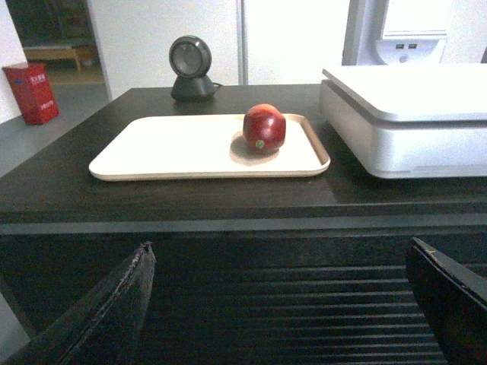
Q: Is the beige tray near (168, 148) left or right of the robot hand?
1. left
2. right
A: 1
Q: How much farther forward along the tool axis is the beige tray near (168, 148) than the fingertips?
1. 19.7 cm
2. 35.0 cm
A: 2
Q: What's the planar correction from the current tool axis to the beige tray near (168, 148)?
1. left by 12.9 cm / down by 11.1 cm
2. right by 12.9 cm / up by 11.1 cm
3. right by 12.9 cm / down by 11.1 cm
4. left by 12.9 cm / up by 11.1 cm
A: 1
